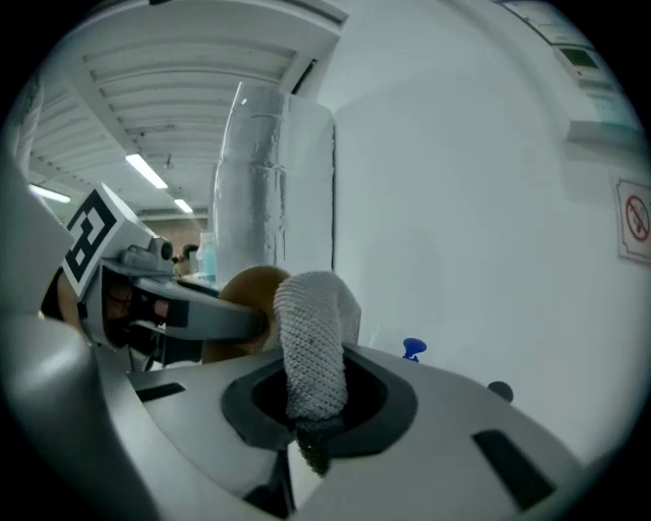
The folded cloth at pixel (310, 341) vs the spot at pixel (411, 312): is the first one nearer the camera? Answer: yep
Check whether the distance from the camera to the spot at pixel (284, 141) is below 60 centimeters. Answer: yep
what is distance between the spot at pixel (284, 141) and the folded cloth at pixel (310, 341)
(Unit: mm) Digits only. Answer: 529
